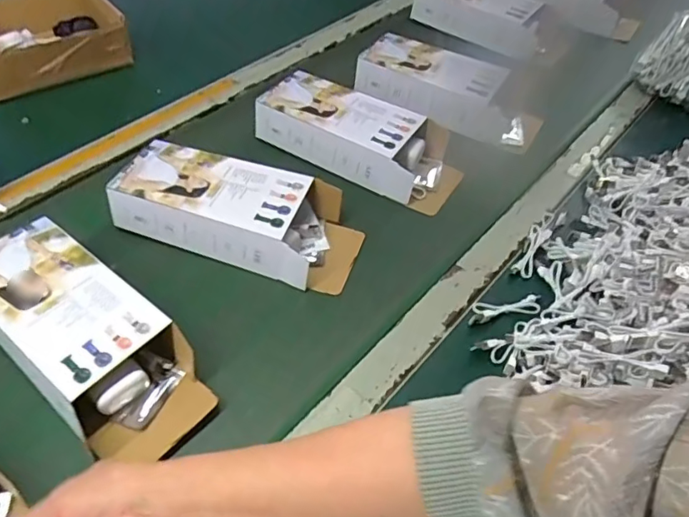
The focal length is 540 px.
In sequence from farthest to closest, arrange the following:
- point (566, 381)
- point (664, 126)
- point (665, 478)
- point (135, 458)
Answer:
point (664, 126)
point (566, 381)
point (135, 458)
point (665, 478)

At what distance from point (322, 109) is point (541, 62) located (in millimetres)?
439

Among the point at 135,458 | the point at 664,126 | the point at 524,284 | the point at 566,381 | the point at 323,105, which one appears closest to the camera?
the point at 135,458

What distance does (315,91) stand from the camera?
0.677 meters

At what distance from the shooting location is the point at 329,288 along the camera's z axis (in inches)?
21.15

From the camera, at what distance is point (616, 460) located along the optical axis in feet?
0.798

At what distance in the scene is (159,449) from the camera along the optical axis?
1.349ft

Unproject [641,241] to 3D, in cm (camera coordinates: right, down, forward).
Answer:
(27.8, -1.6, 51.3)

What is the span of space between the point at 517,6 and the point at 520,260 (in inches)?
20.31

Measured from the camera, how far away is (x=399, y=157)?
619 mm

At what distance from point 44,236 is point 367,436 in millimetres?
371

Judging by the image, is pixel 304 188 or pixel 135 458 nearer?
pixel 135 458

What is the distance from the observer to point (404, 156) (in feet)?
2.057

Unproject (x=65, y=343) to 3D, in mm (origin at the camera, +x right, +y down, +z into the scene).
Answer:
(-225, 68, 425)

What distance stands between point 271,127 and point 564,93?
53.4 centimetres

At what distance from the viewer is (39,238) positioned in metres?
0.493

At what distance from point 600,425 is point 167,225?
434 mm

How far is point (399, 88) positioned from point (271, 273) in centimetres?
34.0

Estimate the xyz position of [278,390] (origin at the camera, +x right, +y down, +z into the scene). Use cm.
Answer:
(-5.8, 11.6, 46.9)

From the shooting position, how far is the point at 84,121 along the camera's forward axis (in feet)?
2.556

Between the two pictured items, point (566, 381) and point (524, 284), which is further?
point (524, 284)

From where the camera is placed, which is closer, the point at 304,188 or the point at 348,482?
the point at 348,482

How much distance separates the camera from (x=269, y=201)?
548mm
